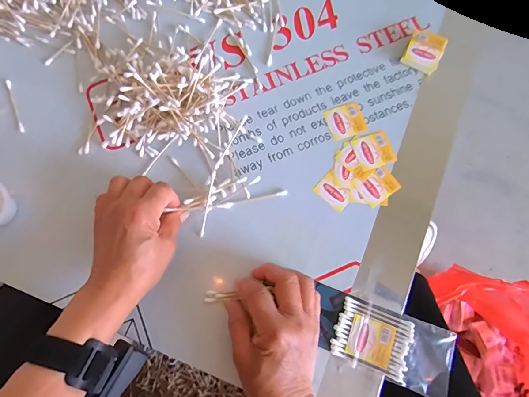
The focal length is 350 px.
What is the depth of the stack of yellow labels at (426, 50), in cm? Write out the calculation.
Opposite edges: (433, 32), (415, 69)
Actual span ≈ 5.0 cm
Apparent span = sqrt((433 - 415)^2 + (69 - 32)^2) = 41 px
Depth = focal length * actual span / apparent span = 350 * 5.0 / 41 = 42.7 cm
